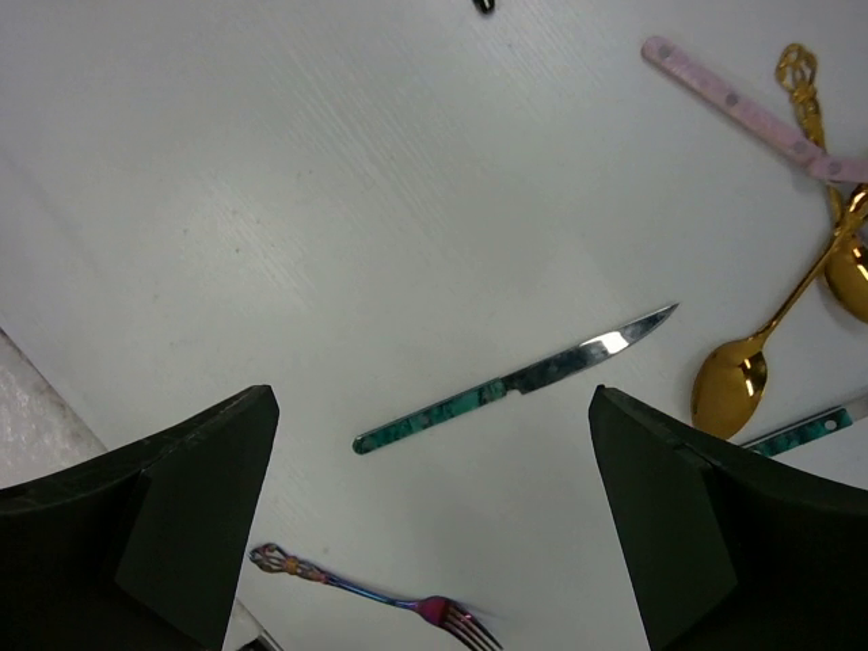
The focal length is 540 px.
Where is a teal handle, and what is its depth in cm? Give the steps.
Position in the image: (490, 392)
Edges: (353, 448), (505, 386)
Apparent size = √((505 − 353)² + (448 − 386)²) = 164 px
True size ≈ 11.6 cm
Depth = focal length × true size ÷ apparent size = 540 × 11.6 ÷ 164 = 38.2 cm
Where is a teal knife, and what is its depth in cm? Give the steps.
Position in the image: (604, 346)
Edges: (356, 451), (662, 322)
Apparent size = √((662 − 356)² + (451 − 322)²) = 332 px
True size ≈ 22.2 cm
Depth = focal length × true size ÷ apparent size = 540 × 22.2 ÷ 332 = 36.1 cm
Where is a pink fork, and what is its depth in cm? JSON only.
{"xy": [444, 613], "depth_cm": 40.0}
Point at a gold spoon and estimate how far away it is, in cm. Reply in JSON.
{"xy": [734, 373], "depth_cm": 31.6}
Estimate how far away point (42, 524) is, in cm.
6.2
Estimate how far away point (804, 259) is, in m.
0.313
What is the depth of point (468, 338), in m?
0.353
